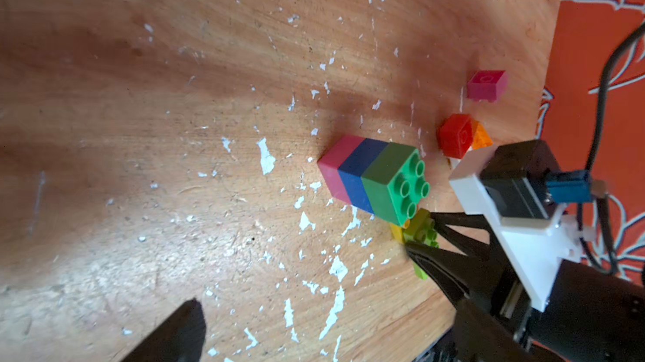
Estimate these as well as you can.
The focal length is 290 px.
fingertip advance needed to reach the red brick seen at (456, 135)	197 millimeters
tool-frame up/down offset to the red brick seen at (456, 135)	Down by 29 millimeters
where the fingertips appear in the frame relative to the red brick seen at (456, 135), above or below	Below
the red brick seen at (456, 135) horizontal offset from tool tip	Right by 125 millimeters
